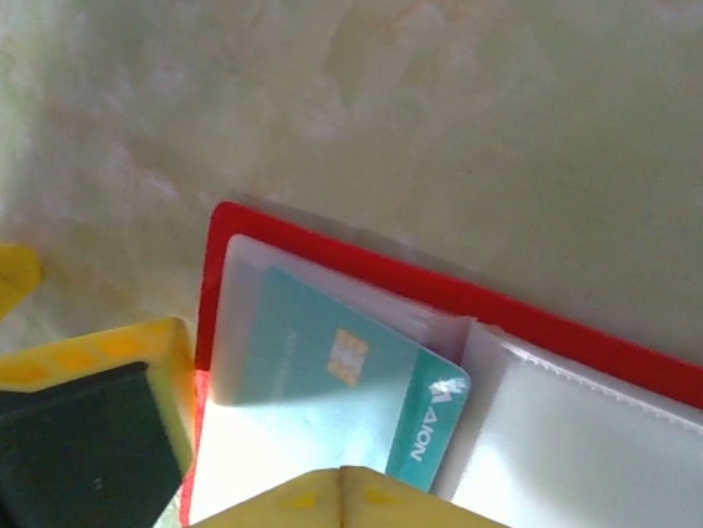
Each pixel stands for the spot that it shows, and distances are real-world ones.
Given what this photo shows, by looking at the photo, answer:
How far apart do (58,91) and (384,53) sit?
0.132 metres

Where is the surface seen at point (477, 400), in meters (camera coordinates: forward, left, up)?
(0.111, -0.024, -0.026)

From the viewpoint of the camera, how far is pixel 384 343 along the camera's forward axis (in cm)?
11.9

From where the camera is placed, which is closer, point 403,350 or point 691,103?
point 691,103

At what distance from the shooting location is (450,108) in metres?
0.115

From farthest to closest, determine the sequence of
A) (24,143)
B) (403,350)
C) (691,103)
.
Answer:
(24,143), (403,350), (691,103)

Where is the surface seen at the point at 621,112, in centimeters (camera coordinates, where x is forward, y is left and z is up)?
(9.8, -4.5, 2.5)

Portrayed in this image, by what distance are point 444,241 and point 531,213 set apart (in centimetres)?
1.8

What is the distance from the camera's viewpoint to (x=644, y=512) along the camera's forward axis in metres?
0.097

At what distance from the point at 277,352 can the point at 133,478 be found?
0.043 metres

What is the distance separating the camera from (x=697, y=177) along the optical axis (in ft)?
0.303

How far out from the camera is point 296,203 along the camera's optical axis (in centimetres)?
13.9

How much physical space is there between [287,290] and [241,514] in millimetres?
66

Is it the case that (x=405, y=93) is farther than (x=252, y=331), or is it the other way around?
(x=252, y=331)

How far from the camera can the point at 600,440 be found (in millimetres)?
100

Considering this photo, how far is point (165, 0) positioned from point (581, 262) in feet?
0.428

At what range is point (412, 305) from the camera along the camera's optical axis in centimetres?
11.8

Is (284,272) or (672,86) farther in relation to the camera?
(284,272)

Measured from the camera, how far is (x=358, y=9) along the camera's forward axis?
0.407 ft

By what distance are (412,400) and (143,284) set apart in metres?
0.102

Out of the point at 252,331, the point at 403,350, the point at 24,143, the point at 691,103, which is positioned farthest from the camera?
the point at 24,143

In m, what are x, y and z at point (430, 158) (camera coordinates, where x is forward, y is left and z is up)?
(0.118, -0.016, 0.022)

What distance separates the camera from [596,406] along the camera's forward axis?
0.326ft
